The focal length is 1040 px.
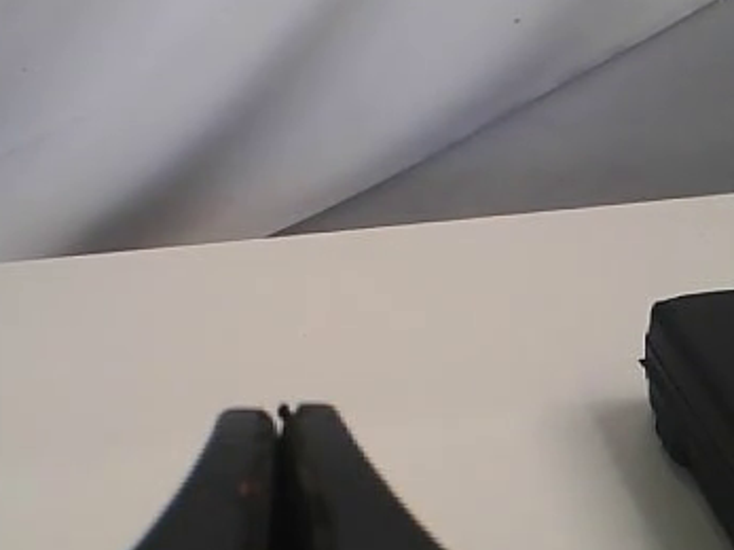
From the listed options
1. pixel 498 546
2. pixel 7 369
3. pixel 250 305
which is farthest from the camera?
pixel 250 305

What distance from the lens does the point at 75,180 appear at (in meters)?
0.956

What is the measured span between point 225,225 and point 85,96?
0.585 ft

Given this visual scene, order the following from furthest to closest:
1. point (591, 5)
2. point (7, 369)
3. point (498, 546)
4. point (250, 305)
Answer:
point (591, 5) → point (250, 305) → point (7, 369) → point (498, 546)

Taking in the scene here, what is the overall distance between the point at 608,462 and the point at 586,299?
0.498ft

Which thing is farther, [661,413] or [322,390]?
[322,390]

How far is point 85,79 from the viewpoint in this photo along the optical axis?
0.919 meters

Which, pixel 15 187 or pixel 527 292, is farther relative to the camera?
pixel 15 187

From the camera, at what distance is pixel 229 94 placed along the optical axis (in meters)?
0.934

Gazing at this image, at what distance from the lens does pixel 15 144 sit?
0.944 metres

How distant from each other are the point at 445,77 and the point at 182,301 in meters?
0.410

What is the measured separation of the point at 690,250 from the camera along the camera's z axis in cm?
63.9

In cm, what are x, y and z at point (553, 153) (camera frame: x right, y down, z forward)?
(17.2, -11.4, 99.1)

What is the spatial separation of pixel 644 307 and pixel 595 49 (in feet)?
1.422

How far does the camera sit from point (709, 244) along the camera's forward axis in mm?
646

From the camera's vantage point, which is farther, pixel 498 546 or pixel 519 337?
pixel 519 337

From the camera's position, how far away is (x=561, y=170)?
0.999 metres

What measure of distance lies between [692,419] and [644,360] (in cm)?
5.6

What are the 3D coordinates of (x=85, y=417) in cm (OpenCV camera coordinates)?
(-14.3, 7.3, 52.1)

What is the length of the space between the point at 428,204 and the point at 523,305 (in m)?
0.419

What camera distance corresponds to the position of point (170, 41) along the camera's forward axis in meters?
0.910

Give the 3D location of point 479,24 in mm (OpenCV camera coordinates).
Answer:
(98, -221, 928)

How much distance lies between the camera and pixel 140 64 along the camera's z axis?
0.916 meters
